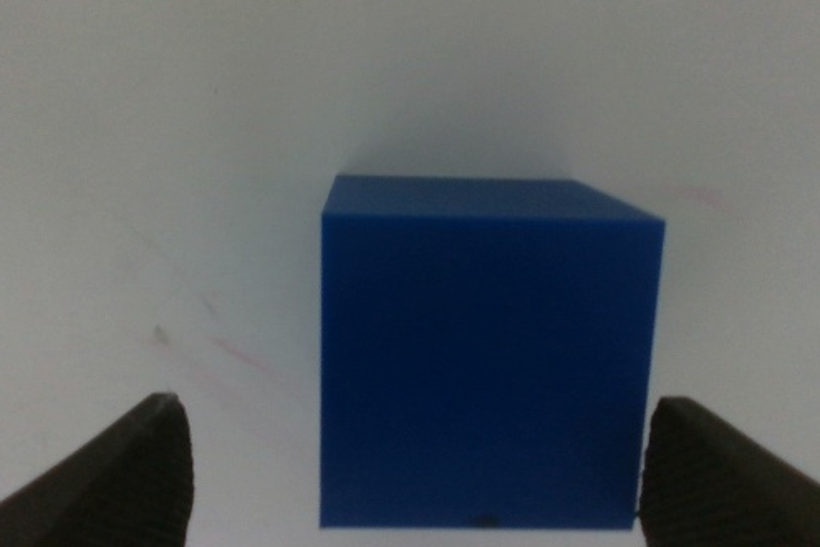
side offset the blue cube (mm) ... right by 11
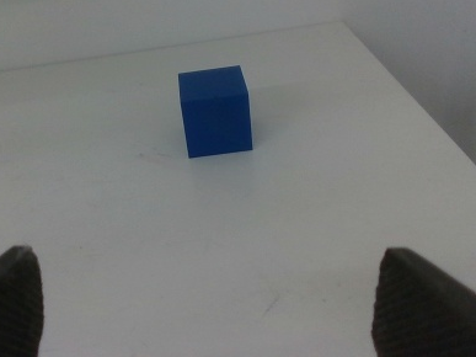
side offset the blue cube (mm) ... right by 17
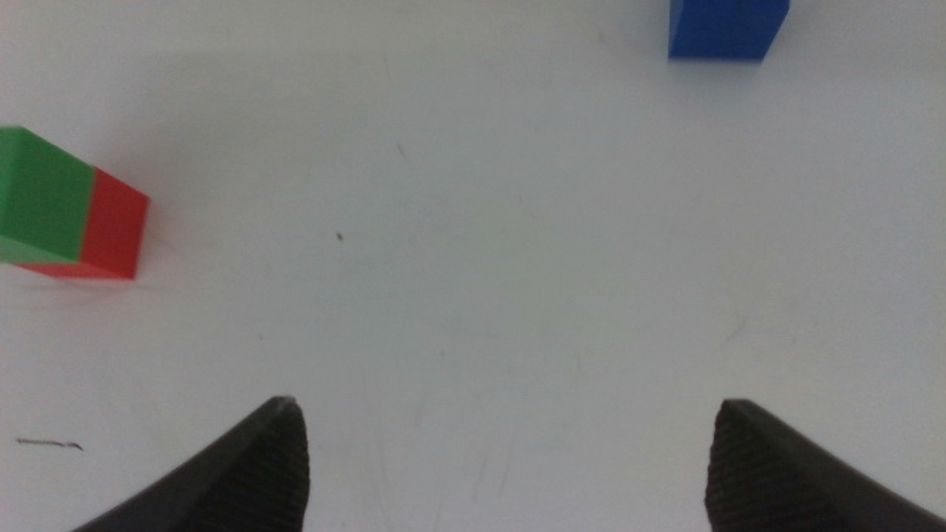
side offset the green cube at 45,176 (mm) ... left by 207
